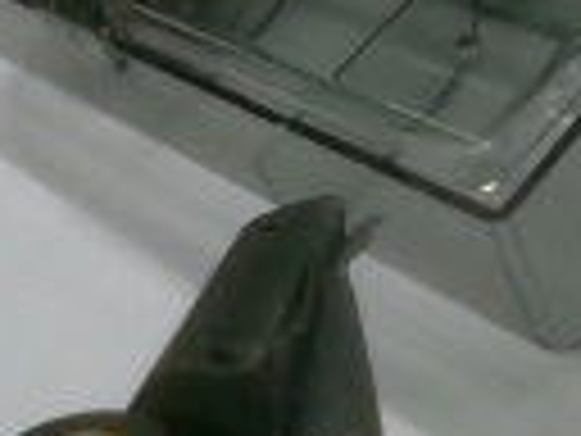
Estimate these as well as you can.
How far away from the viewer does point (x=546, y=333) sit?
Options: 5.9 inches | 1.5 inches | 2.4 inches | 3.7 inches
5.9 inches

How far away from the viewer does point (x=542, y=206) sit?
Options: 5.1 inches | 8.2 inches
5.1 inches

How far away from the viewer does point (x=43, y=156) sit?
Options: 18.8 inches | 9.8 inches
9.8 inches

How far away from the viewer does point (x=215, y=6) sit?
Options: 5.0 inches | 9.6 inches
9.6 inches

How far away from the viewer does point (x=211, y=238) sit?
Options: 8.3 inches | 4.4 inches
8.3 inches

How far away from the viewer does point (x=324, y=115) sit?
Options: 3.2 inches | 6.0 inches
6.0 inches

